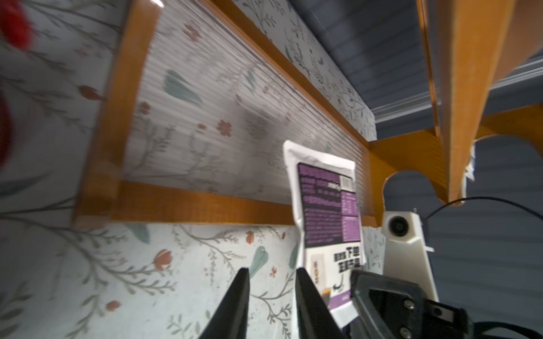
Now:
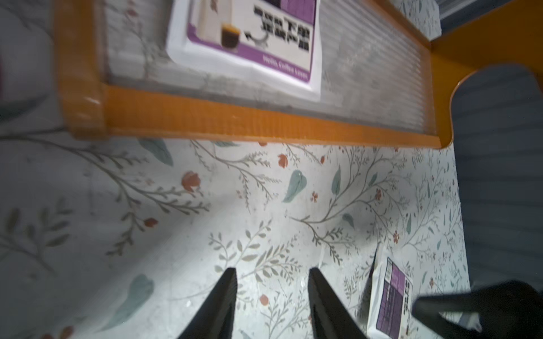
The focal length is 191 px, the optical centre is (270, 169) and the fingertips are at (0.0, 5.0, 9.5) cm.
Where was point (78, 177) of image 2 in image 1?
[50, 257]
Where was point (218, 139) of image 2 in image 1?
[199, 223]
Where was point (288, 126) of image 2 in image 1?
[260, 212]
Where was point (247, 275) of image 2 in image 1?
out of view
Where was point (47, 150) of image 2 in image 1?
[27, 230]
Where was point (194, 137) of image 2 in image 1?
[179, 223]
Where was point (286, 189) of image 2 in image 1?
[249, 265]
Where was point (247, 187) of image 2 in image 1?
[214, 264]
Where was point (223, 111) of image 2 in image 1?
[208, 200]
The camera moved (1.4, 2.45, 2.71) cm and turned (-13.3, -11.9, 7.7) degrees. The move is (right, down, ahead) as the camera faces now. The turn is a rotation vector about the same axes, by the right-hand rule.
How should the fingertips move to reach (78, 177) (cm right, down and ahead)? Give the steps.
In image 1: (50, 257)
Lens distortion: small
Corrected for the turn = (50, 257) rotated by (13.3, 11.9, -7.7) degrees = (144, 217)
Shift in x = 144 − 78 = 66 px
Pixels from centre = 144 − 270 = -126 px
Depth = (focal length × move right − pixels from centre × move ahead) / shift = (191 × 1.4 − (-126) × 2.71) / 66 = (267.4 − (-341.46)) / 66 = 608.86 / 66 = 9.2 cm
Right of the camera = (x − centre x) × depth / focal length = (78 − 270) × 9.2 / 191 = -9.2 cm
Down from the camera = (y − centre y) × depth / focal length = (177 − 169) × 9.2 / 191 = 0.4 cm
From the fingertips = (right, down, depth) − fingertips = (-9.2, 0.4, 9.2) − (0.0, 5.0, 9.5) = (-9.2, -4.6, -0.3) cm
Between the fingers? no
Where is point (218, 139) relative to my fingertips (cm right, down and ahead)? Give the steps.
In image 1: (199, 223)
Lens distortion: small, but non-square pixels can throw off triangulation
Depth ≈ 11.4 cm
Right of the camera = (x − centre x) × depth / focal length = (218 − 270) × 11.4 / 191 = -3.1 cm
Down from the camera = (y − centre y) × depth / focal length = (139 − 169) × 11.4 / 191 = -1.8 cm
From the fingertips = (right, down, depth) − fingertips = (-3.1, -1.8, 11.4) − (0.0, 5.0, 9.5) = (-3.1, -6.8, 1.9) cm
Between the fingers? no
